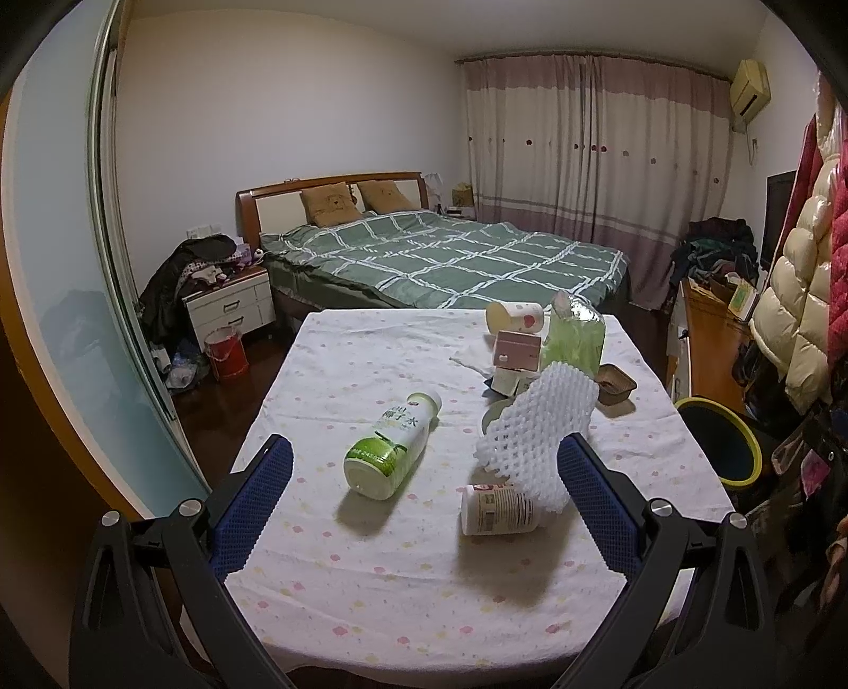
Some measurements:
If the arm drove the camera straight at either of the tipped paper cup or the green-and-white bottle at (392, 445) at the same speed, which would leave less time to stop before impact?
The green-and-white bottle
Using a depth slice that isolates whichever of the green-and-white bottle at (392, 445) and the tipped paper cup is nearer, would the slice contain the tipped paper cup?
No
